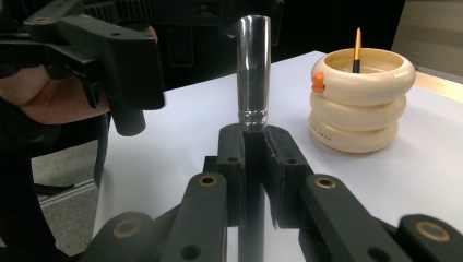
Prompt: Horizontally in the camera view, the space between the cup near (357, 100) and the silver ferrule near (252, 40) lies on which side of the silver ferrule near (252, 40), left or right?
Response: right

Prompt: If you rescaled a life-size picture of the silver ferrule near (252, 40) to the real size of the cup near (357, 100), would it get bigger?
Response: yes

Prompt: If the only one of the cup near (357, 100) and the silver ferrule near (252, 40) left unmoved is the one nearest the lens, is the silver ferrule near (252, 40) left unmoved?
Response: yes

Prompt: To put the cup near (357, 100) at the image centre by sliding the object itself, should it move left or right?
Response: left

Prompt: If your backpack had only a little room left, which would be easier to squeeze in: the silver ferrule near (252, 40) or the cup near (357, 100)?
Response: the silver ferrule

